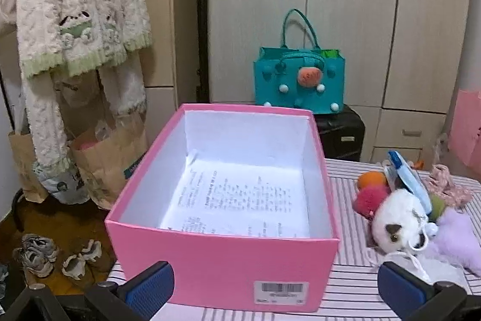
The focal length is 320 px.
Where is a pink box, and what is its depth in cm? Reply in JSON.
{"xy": [229, 197], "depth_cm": 46.3}
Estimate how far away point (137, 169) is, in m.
0.317
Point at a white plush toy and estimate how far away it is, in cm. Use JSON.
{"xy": [400, 224], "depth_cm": 35.8}
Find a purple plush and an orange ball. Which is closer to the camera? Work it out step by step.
Purple plush: pixel (455, 243), depth ≈ 36.1 cm
Orange ball: pixel (371, 178), depth ≈ 47.8 cm
Compare the depths: 36.1 < 47.8
Answer: purple plush
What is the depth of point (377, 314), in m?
0.313
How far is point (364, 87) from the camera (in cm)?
119.5
